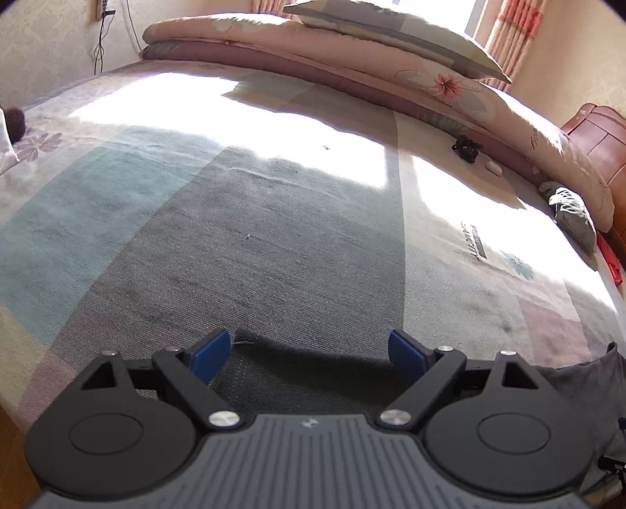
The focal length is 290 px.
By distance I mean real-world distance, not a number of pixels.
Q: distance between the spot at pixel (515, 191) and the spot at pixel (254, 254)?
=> About 0.693 metres.
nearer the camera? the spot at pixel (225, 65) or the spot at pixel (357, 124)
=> The spot at pixel (357, 124).
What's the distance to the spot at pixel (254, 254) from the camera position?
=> About 0.238 metres.
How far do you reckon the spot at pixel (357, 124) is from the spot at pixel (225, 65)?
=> About 0.533 metres.
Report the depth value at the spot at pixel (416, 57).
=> About 0.631 metres.
